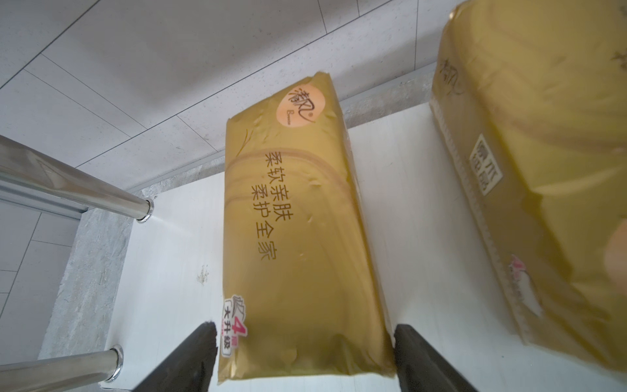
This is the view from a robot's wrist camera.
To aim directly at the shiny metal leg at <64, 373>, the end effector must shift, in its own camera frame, down.
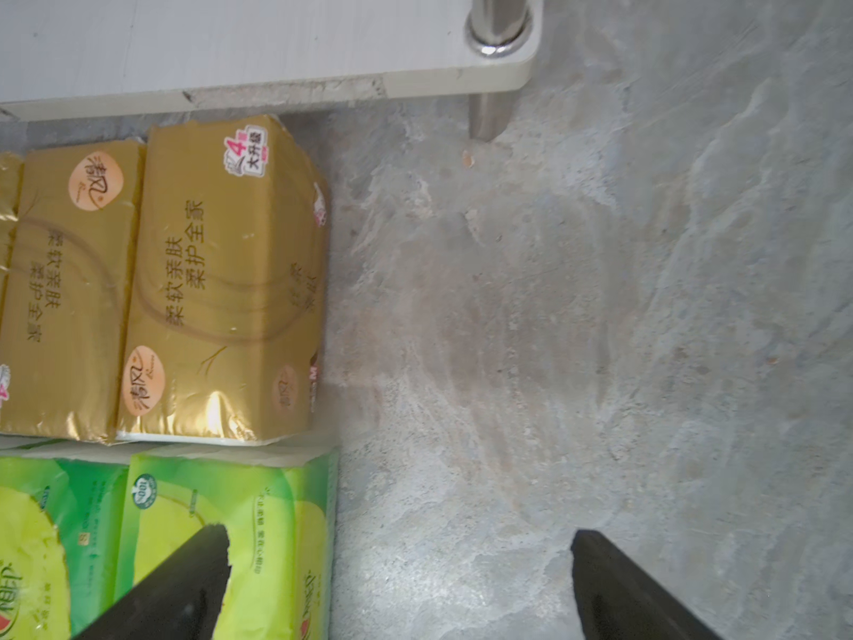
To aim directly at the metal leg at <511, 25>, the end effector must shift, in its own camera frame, up.
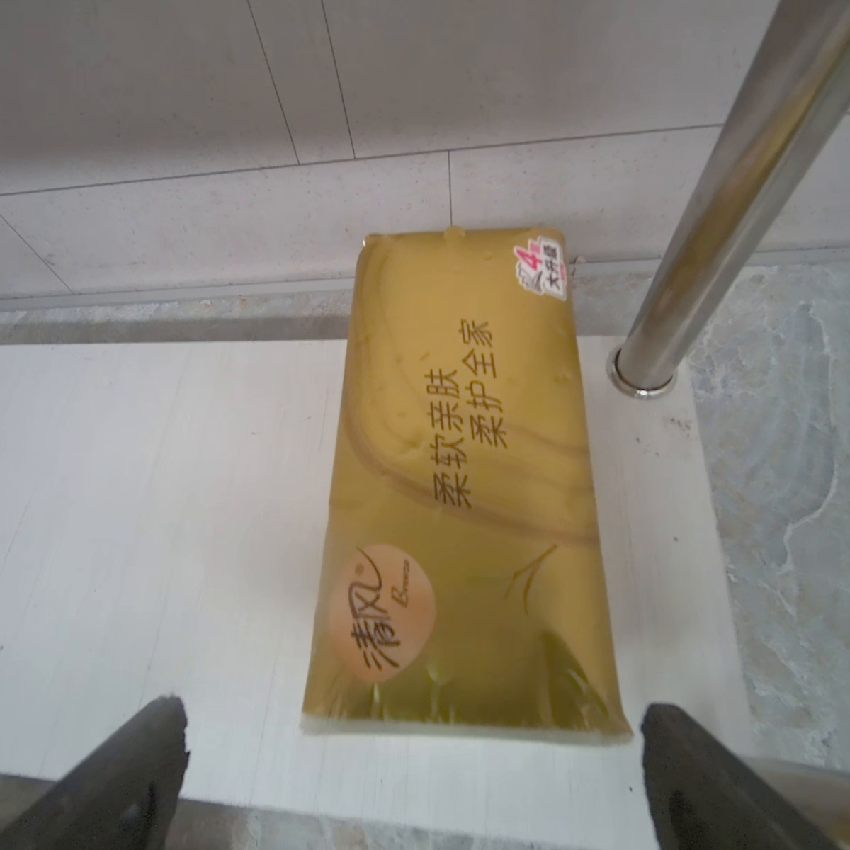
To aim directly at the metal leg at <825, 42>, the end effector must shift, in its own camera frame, up.
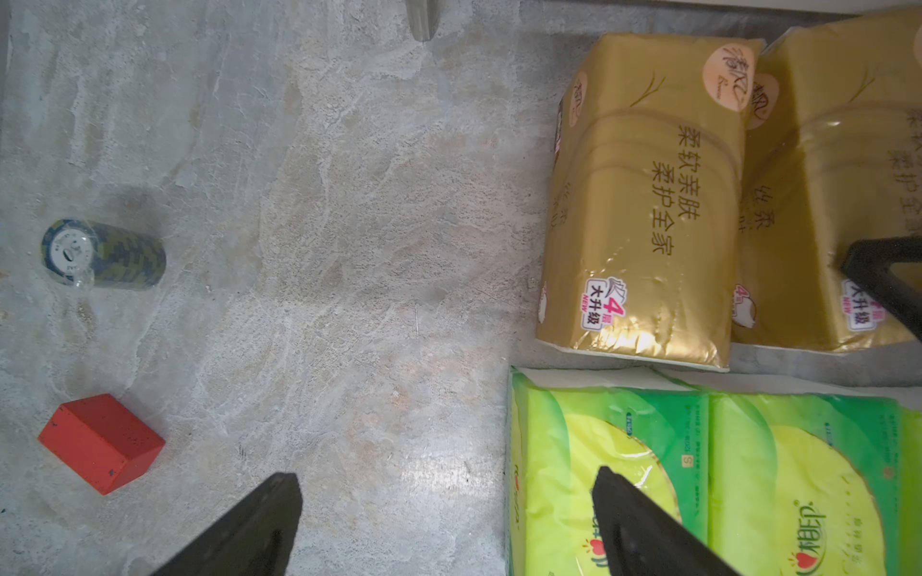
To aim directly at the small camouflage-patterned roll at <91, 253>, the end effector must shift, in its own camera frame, up.
